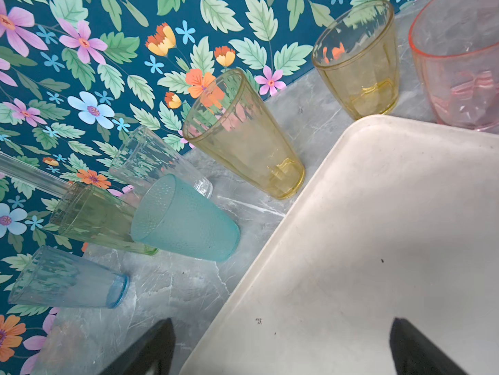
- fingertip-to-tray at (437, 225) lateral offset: 13.5 centimeters to the right.
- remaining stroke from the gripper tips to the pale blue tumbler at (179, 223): 15.1 centimeters.
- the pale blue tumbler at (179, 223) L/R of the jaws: Left.
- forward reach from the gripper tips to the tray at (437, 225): 10.1 centimeters.
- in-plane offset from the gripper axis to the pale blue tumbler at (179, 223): 10.5 centimeters to the left, 4.7 centimeters down.
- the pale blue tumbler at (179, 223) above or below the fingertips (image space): Above.
